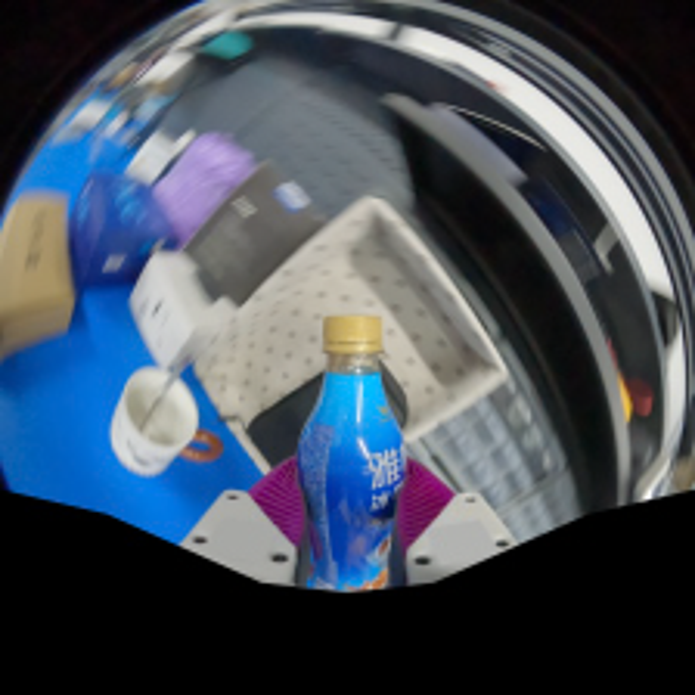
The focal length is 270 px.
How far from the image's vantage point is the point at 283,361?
52.3 cm

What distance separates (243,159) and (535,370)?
0.89 m

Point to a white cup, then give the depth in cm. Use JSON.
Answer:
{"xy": [150, 420], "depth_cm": 27.8}

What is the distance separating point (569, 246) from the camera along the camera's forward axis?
1.289ft

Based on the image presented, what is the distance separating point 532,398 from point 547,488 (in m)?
0.26

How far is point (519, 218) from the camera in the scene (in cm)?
25.8

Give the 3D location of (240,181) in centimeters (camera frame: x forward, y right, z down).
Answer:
(47.0, -23.5, -35.5)

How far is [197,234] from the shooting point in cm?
44.1

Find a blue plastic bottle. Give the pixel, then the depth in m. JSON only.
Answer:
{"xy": [355, 466], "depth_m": 0.099}

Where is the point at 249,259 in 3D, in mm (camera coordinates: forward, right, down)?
(469, -187, -164)

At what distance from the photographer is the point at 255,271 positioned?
47.9cm

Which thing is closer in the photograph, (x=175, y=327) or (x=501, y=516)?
(x=175, y=327)

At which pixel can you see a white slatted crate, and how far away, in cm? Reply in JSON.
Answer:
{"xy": [373, 280], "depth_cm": 46.1}

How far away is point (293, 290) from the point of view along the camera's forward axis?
0.46m

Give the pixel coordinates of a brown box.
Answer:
[26,280]

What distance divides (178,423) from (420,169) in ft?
2.02

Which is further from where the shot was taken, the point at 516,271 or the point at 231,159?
the point at 231,159

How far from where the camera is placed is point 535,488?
43.8 cm

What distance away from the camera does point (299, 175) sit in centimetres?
71.9

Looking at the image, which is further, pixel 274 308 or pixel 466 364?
pixel 274 308

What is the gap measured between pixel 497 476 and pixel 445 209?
2.013 ft
